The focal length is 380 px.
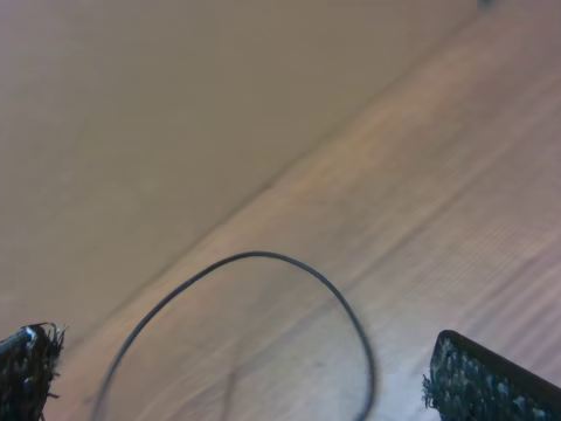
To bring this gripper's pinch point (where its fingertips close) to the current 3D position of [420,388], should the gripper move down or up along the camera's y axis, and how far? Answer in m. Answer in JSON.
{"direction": "down", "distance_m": 0.099}

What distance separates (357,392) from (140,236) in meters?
0.274

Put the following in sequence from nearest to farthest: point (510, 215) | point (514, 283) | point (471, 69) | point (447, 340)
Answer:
point (447, 340)
point (514, 283)
point (510, 215)
point (471, 69)

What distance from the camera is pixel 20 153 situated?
309 mm

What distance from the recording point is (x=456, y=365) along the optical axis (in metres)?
0.088

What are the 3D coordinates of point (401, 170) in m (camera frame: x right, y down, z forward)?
(0.126, -0.042, 0.409)

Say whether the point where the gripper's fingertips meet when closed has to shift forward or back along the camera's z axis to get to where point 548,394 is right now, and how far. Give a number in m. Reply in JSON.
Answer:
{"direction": "back", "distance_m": 0.028}

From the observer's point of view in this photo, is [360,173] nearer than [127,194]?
No

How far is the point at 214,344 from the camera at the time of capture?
0.377 m

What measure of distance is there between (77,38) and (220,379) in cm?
32.3

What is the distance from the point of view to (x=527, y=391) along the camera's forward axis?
2.69 inches

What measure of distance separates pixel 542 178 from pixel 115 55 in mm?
386

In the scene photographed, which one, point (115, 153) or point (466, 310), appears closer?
point (466, 310)

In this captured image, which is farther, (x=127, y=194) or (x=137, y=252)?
(x=137, y=252)

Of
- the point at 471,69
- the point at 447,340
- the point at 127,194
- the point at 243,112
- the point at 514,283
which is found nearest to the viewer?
the point at 447,340

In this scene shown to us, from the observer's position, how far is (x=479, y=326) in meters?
0.302

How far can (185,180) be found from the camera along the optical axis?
0.418m

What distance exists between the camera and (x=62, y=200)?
350mm

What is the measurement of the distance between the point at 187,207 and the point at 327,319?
204 millimetres

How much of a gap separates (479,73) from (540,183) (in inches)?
6.32

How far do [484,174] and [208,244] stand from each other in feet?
0.983

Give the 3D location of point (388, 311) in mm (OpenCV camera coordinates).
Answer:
(92, 86, 333)

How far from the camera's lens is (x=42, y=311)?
1.312 ft

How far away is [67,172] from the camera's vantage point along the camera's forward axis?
0.340 meters

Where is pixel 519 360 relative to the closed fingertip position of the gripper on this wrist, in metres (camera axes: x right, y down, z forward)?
(0.176, 0.072, 0.187)

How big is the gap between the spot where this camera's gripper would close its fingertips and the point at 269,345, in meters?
0.276

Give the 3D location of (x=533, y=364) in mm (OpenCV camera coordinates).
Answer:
(175, 107, 278)
